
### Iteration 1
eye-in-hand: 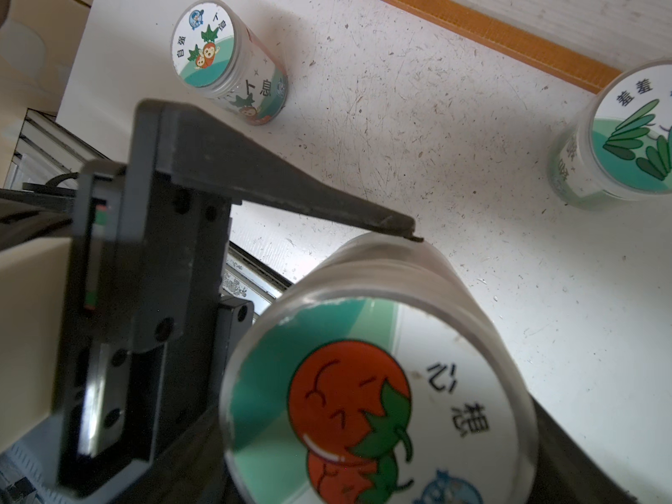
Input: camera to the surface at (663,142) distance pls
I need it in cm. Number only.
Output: 15.8
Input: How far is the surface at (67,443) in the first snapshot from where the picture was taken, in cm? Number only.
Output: 10.3

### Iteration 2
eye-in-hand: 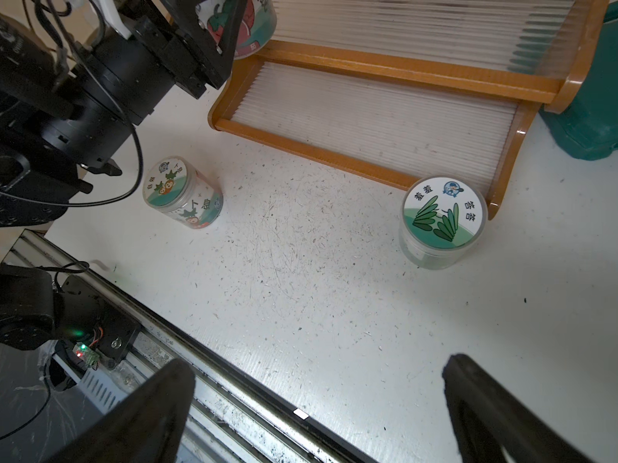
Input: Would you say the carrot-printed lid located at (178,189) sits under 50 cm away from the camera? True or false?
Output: true
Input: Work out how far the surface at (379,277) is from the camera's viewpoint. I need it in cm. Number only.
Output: 35.1

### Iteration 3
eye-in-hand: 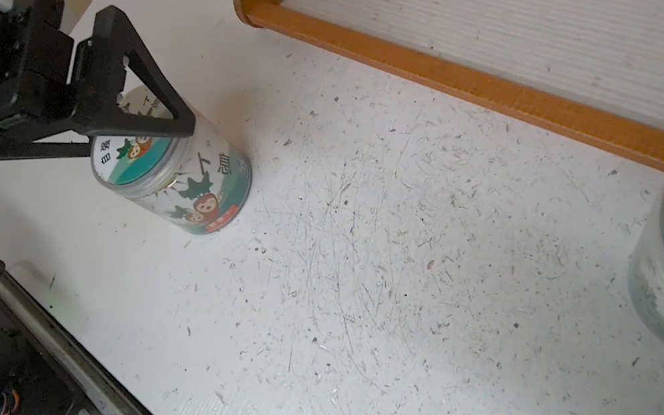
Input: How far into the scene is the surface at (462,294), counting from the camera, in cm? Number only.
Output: 28.9
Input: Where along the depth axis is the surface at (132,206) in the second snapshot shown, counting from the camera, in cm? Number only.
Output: 52.0
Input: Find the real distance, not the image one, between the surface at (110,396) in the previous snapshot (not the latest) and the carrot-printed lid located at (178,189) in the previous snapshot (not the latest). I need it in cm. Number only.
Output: 30.9
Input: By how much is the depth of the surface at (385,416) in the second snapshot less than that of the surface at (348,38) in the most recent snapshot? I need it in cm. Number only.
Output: 10.7
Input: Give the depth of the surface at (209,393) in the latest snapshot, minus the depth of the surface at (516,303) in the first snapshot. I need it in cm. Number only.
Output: 7.6
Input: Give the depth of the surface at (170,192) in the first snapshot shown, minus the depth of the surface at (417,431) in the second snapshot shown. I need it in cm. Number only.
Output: -19.7
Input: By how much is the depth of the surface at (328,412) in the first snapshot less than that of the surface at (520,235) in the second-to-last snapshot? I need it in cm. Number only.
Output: 26.0
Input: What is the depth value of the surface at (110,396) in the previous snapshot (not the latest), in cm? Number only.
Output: 39.8
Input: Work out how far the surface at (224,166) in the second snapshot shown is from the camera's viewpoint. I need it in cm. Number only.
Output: 49.0
